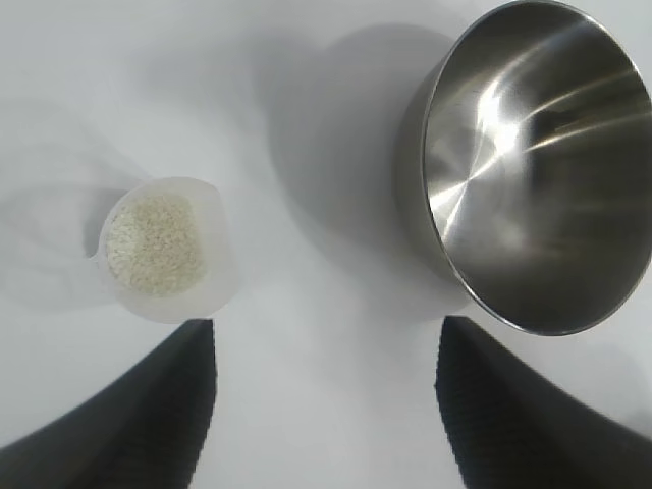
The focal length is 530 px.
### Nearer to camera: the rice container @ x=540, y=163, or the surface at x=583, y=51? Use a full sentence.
Between the rice container @ x=540, y=163 and the surface at x=583, y=51, the one that comes first in depth is the surface at x=583, y=51.

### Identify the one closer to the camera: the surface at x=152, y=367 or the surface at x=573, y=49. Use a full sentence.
Between the surface at x=152, y=367 and the surface at x=573, y=49, the lens is nearest to the surface at x=152, y=367.

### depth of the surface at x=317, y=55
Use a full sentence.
The photo places the surface at x=317, y=55 at a depth of 38.1 centimeters.

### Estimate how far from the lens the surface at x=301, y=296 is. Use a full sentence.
The distance between the lens and the surface at x=301, y=296 is 37.5 centimeters.

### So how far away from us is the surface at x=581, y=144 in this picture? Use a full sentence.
The surface at x=581, y=144 is at a depth of 38.7 centimeters.

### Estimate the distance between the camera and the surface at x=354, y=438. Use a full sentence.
The z-distance from the camera to the surface at x=354, y=438 is 39.0 centimeters.

